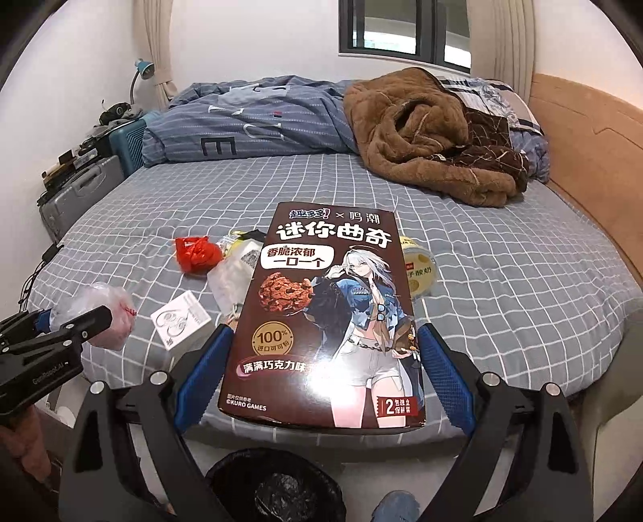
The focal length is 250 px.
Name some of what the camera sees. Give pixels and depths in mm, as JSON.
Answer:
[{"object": "bed", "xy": [502, 281], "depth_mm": 373}]

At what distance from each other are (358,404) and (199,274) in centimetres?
37.4

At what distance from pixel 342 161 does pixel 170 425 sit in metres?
0.882

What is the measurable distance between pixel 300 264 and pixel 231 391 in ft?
0.255

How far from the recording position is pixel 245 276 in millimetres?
343

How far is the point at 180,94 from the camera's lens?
2.969 feet

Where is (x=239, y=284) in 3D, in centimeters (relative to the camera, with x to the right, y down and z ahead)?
(-12.4, 3.1, 33.4)

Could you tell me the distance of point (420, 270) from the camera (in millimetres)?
324

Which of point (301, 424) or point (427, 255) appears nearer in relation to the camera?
point (301, 424)

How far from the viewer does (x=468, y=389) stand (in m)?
0.064

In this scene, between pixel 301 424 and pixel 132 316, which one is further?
pixel 132 316

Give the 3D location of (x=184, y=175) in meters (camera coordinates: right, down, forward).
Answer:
(-0.541, -0.328, 0.784)

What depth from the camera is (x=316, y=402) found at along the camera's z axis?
0.090 m

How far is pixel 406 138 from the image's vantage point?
0.697 m

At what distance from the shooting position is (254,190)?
25.16 inches

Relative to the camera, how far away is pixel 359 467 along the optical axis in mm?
209

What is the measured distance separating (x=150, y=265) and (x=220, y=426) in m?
0.323

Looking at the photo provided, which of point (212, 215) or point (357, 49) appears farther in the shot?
point (357, 49)
